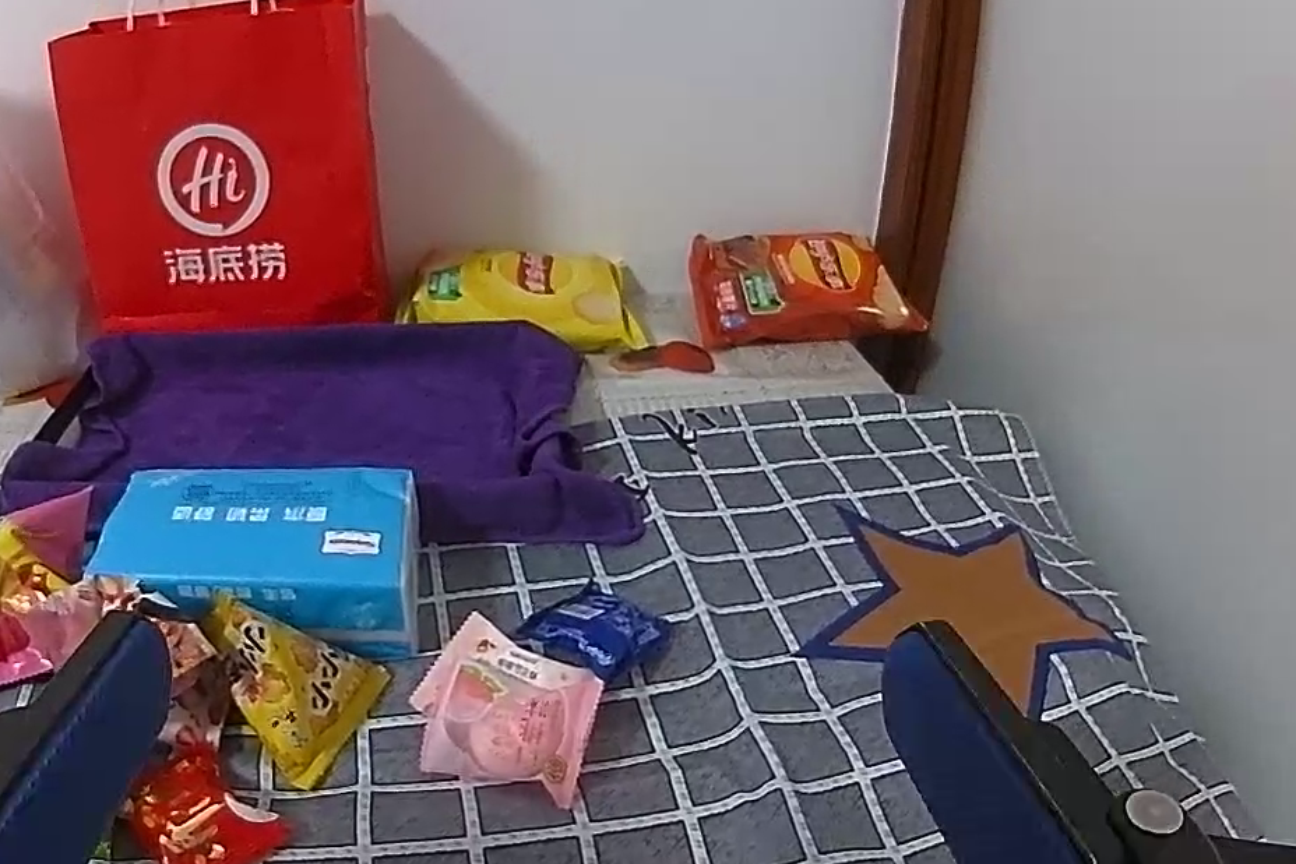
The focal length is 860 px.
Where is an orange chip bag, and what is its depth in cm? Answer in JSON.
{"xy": [760, 288], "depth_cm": 68.5}
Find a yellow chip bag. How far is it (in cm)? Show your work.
Pixel: (574, 293)
Opposite edges: (411, 292), (627, 305)
Size in pixels = √((627 - 411)² + (305 - 292)²) = 216 px
Real size ≈ 16.8 cm
Distance from the camera = focal length × real size / size in pixels = 860 × 16.8 / 216 = 66.9 cm
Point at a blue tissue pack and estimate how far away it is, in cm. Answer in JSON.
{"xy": [317, 546], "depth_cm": 37.7}
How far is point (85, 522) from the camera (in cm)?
43.9
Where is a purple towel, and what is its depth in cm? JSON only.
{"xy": [465, 406], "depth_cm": 58.2}
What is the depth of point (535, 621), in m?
0.40
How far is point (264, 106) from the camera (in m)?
0.55
